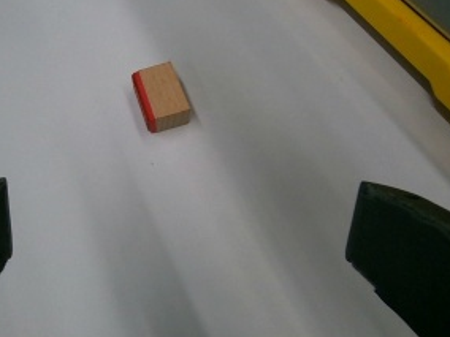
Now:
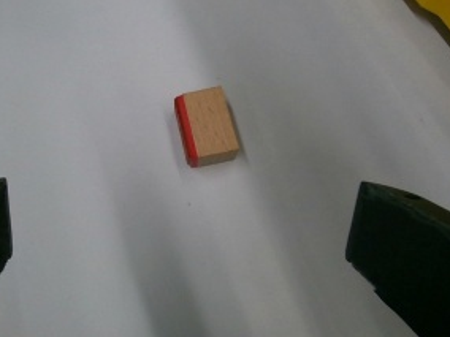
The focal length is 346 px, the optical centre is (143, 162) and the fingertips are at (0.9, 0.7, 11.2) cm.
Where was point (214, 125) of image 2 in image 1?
[167, 92]
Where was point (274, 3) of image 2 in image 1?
out of view
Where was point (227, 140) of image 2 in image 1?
[179, 102]
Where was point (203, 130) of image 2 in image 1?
[158, 97]
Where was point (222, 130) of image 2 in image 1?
[174, 95]
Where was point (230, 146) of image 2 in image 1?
[182, 107]
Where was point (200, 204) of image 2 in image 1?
[162, 163]
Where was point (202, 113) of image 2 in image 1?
[156, 83]
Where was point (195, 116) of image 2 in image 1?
[150, 86]
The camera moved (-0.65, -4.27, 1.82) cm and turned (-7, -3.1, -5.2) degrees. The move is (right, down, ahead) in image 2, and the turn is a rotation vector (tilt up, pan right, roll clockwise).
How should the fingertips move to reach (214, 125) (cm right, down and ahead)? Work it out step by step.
In image 1: (167, 92)
Lens distortion: small
With the camera's turn undone = (167, 92) rotated by (7, 3.1, 5.2) degrees = (195, 50)
Disparity in y = 50 − 125 = -75 px
Pixels from centre = 50 − 162 = -112 px
Depth = (focal length × move down − pixels from centre × move ahead) ÷ disparity = (346 × (-4.27) − (-112) × 1.82) ÷ (-75) = (-1477.42 − (-203.84)) ÷ (-75) = -1273.58 ÷ (-75) = 17.0 cm
Right of the camera = (x − centre x) × depth ÷ focal length = (214 − 143) × 17.0 ÷ 346 = 3.5 cm
Down from the camera = (y − centre y) × depth ÷ focal length = (125 − 162) × 17.0 ÷ 346 = -1.8 cm
From the fingertips = (right, down, depth) − fingertips = (3.5, -1.8, 17.0) − (0.9, 0.7, 11.2) = (2.6, -2.5, 5.8) cm
Would the fingertips close on that exact spot? no
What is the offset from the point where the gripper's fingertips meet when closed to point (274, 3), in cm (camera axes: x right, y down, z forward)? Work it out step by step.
In image 1: out of view, so can't triangulate
Depth ≈ 20.6 cm
Right of the camera ≈ 7.9 cm
Down from the camera ≈ -9.6 cm
From the fingertips = (right, down, depth) − fingertips = (7.9, -9.6, 20.6) − (0.9, 0.7, 11.2) = (7.0, -10.3, 9.4) cm
Would the fingertips close on that exact spot? no
